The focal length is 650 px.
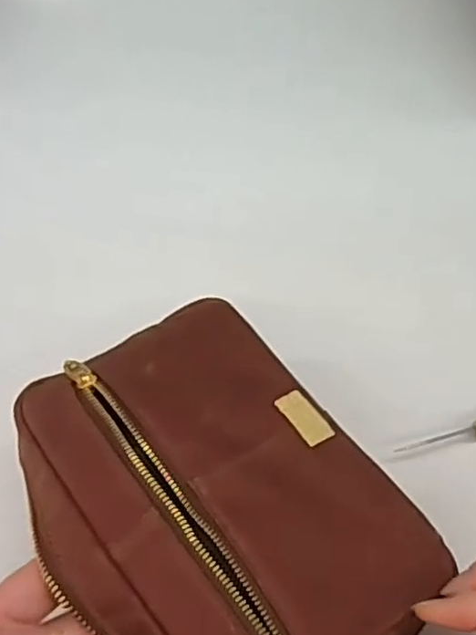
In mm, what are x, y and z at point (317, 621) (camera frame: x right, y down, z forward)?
(29, 113, 224)

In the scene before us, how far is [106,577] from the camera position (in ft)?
0.758

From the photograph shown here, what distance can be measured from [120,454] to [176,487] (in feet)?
0.088

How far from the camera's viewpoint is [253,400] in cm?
28.0

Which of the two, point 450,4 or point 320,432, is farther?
point 450,4

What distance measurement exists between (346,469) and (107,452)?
3.89 inches

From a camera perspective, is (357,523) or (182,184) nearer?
(357,523)

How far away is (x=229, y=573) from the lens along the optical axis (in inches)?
9.00

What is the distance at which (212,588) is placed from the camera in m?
0.225

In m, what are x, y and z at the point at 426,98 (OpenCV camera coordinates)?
(0.159, -0.178, 0.570)

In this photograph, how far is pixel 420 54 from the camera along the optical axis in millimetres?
592

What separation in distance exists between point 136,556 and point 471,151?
0.443 metres

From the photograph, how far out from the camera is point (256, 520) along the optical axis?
0.243 m

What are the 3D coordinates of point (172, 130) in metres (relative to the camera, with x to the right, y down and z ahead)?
(-0.051, -0.146, 0.560)

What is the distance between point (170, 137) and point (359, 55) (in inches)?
7.16

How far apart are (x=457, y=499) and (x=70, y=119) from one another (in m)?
0.409

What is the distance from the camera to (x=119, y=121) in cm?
55.2

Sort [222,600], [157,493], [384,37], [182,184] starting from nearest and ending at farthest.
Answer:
[222,600], [157,493], [182,184], [384,37]

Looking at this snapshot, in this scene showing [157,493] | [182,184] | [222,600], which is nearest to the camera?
[222,600]

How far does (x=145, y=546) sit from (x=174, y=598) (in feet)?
0.075

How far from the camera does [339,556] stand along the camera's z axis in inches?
9.39

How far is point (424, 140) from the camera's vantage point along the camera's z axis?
556mm

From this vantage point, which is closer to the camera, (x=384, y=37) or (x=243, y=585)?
(x=243, y=585)
